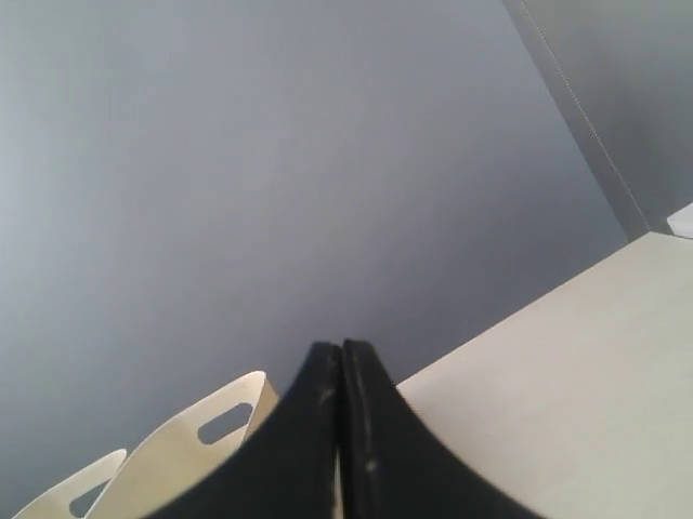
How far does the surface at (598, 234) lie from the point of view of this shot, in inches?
39.9 in from the camera.
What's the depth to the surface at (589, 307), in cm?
The camera is 61.4 cm from the surface at (589, 307).
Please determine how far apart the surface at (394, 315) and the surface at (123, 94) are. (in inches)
Looks like 24.1 in.
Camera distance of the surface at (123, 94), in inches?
Around 35.4 in.
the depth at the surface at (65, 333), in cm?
It's about 94.8 cm away.
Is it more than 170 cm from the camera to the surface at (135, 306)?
no
